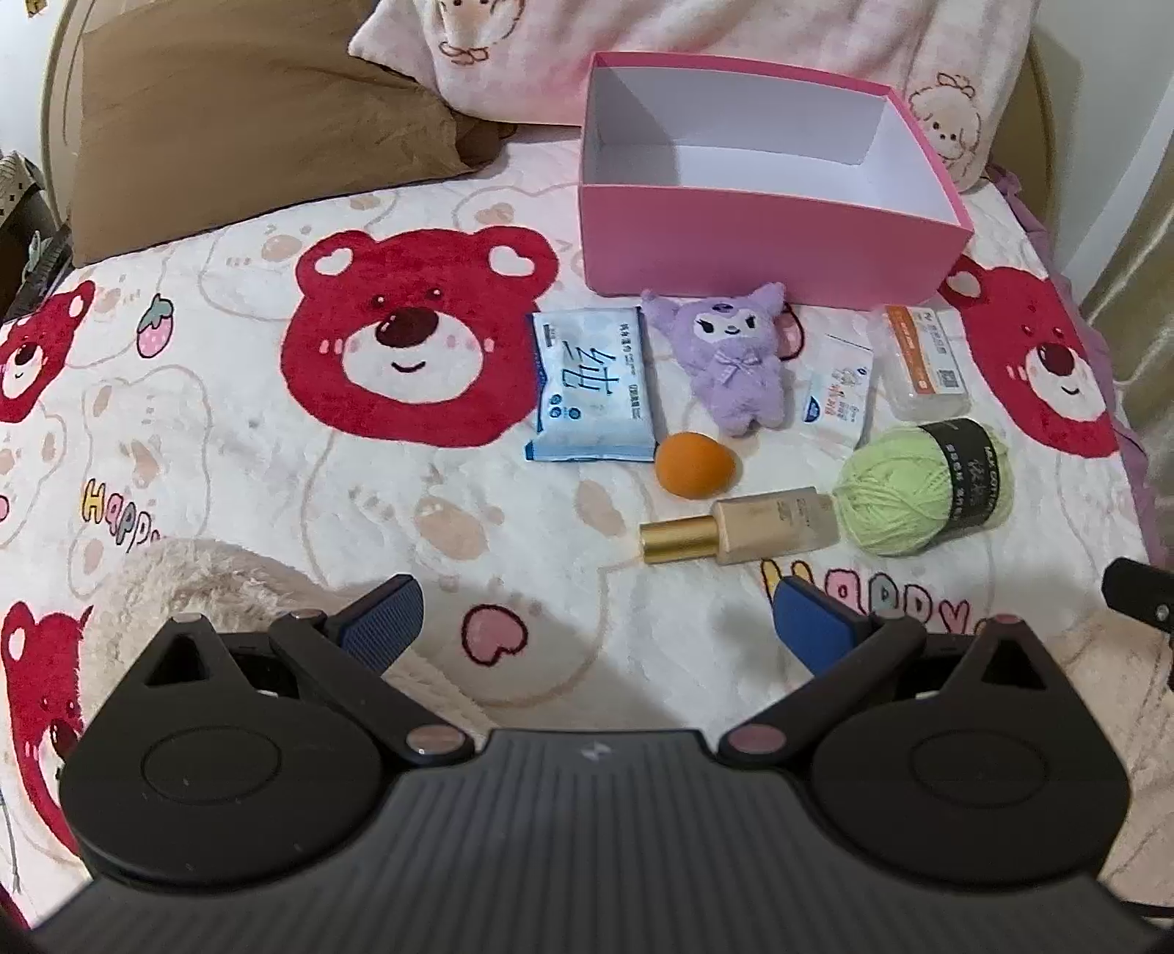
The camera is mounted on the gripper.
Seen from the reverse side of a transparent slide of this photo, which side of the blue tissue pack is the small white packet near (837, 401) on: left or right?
left
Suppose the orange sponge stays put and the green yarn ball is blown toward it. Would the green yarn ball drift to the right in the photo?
no
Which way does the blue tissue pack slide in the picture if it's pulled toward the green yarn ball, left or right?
right
